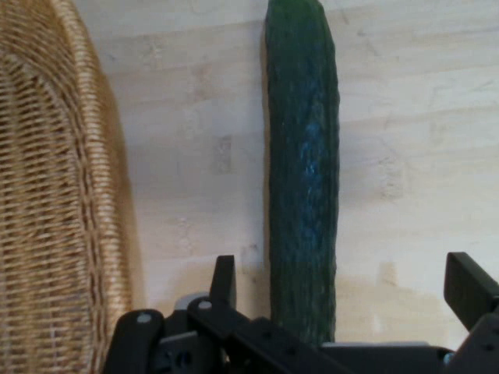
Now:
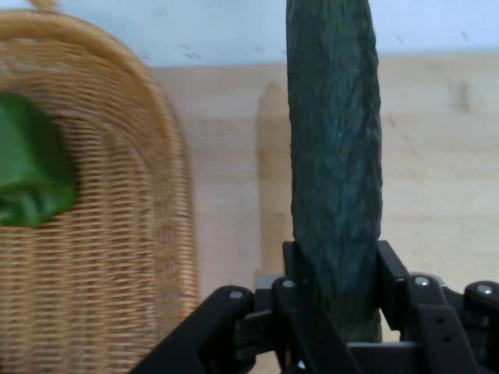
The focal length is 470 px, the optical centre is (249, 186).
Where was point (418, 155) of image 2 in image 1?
[376, 52]
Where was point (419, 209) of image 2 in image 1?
[383, 115]
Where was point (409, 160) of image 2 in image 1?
[367, 59]
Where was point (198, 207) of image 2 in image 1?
[128, 142]
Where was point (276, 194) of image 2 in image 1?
[218, 116]
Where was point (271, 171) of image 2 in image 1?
[210, 90]
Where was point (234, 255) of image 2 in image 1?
[175, 192]
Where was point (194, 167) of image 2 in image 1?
[119, 96]
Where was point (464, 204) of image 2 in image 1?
[433, 102]
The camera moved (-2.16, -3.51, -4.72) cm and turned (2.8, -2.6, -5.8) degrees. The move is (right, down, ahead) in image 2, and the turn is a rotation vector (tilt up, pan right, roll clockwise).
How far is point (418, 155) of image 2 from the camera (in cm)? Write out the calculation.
In image 1: (376, 52)
Lens distortion: small
With the camera's turn undone = (376, 52) rotated by (-2.8, 2.6, 5.8) degrees = (409, 89)
Parallax in y = 89 - 155 = -66 px
Pixels from centre = 89 - 186 = -97 px
Depth = (focal length * move down - pixels from centre * move ahead) / parallax = (470 * (-3.51) - (-97) * (-4.72)) / (-66) = (-1649.7 - 457.84) / (-66) = -2107.54 / (-66) = 31.9 cm
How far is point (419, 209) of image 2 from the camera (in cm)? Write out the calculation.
In image 1: (383, 115)
Lens distortion: small
With the camera's turn undone = (383, 115) rotated by (-2.8, 2.6, 5.8) degrees = (411, 153)
Parallax in y = 153 - 209 = -56 px
Pixels from centre = 153 - 186 = -33 px
Depth = (focal length * move down - pixels from centre * move ahead) / parallax = (470 * (-3.51) - (-33) * (-4.72)) / (-56) = (-1649.7 - 155.76) / (-56) = -1805.46 / (-56) = 32.2 cm
